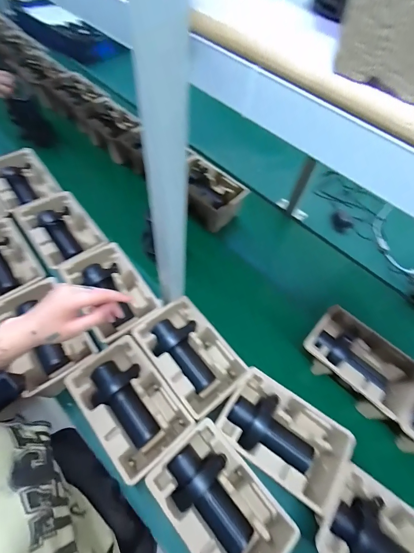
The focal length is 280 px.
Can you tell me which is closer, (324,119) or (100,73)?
(324,119)

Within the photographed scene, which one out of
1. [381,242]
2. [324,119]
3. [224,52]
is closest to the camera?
[324,119]

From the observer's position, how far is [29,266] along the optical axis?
0.684 m

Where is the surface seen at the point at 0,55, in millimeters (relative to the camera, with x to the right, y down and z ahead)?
(-947, -1012, 1306)

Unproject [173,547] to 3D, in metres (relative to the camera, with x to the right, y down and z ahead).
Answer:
(-0.061, 0.494, 0.520)

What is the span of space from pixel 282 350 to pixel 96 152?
1.014 meters

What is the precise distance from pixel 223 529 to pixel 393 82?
60.9 centimetres

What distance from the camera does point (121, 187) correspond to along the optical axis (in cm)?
115.2

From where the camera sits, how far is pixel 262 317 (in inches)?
35.16

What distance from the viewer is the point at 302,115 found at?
217 millimetres

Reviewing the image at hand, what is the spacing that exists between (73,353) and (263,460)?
0.413 m

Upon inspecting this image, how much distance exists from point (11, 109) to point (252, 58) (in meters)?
1.250

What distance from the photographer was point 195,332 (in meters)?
0.622

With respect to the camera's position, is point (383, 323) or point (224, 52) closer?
point (224, 52)

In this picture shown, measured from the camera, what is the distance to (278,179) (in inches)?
50.05

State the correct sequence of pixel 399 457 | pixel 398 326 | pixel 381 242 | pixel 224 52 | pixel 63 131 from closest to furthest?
pixel 224 52 < pixel 399 457 < pixel 398 326 < pixel 381 242 < pixel 63 131

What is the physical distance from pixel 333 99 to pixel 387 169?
0.061 metres

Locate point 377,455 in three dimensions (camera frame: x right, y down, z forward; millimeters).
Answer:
(412, 433, 689)

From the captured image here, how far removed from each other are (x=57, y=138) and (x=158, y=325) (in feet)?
3.300

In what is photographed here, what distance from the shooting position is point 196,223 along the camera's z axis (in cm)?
89.7

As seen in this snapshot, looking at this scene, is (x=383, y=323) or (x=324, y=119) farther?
(x=383, y=323)

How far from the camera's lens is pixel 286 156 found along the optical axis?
45.47 inches

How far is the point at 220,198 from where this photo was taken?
895 mm
